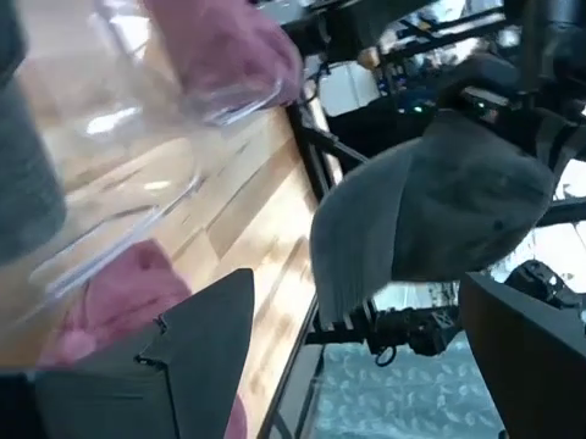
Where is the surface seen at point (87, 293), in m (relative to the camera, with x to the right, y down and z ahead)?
(-0.111, 0.040, 0.226)

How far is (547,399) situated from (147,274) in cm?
24.0

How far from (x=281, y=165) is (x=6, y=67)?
0.45 m

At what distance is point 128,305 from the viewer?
0.23m

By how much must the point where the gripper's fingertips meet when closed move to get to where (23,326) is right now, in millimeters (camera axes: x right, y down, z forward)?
(-180, 43, 141)

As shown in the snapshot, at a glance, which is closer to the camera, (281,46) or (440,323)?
(281,46)

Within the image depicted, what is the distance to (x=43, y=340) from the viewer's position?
0.26 m

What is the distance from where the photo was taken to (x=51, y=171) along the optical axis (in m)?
0.24

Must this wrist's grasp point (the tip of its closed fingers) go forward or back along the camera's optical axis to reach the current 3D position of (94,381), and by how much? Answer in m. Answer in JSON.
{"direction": "back", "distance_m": 0.061}

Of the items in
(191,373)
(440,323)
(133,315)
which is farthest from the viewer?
(440,323)

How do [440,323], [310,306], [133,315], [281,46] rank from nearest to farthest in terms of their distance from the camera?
1. [133,315]
2. [281,46]
3. [310,306]
4. [440,323]

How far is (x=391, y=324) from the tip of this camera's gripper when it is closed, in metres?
0.81

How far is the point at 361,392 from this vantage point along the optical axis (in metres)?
2.59

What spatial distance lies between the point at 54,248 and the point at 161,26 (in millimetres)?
244

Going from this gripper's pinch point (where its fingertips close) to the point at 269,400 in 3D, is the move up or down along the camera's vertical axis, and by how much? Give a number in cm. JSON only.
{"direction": "down", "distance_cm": 19.9}

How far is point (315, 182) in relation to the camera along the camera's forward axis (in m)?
0.74

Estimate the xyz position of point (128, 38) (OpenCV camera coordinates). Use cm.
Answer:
(-14.2, -15.8, 35.9)

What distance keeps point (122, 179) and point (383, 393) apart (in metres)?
2.58

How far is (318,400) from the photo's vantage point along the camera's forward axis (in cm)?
265.0

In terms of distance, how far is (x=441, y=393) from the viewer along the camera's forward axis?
234.3 centimetres

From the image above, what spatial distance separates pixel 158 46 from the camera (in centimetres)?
39.1

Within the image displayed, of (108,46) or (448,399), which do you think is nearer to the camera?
(108,46)

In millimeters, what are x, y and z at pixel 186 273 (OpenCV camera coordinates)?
(-97, 50, 375)

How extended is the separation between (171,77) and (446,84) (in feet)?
0.85

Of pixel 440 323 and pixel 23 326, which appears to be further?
pixel 440 323

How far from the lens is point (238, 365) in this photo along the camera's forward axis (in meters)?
0.09

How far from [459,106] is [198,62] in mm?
261
